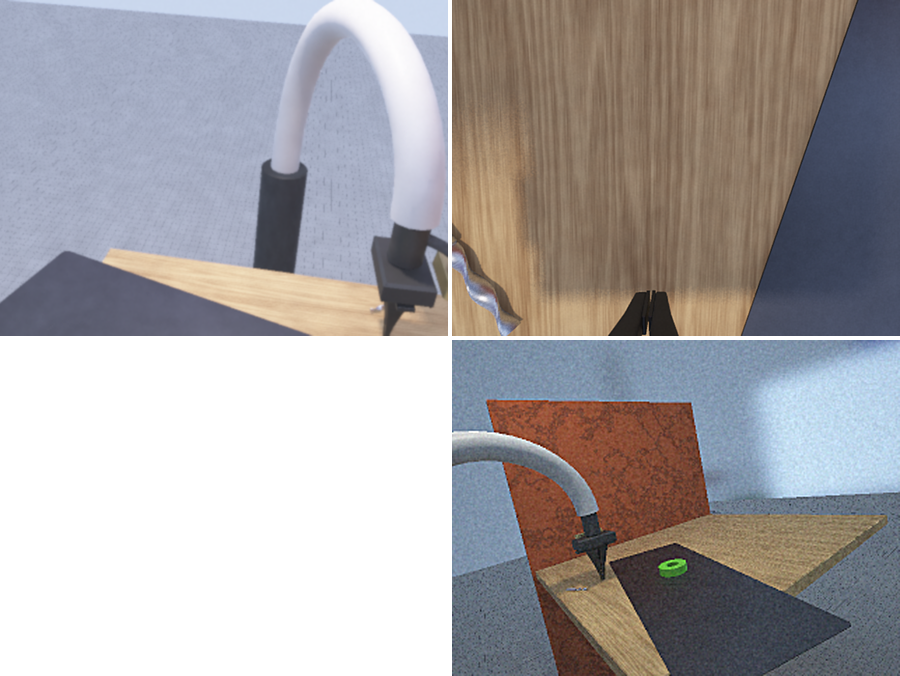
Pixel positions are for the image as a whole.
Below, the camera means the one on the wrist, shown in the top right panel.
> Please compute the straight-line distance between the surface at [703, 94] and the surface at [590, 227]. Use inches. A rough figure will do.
about 2 inches
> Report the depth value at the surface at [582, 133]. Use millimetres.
about 105 millimetres
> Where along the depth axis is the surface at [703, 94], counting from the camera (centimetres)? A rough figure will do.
about 10 centimetres
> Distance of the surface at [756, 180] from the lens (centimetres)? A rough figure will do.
about 11 centimetres
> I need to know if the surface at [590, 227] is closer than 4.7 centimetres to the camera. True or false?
false
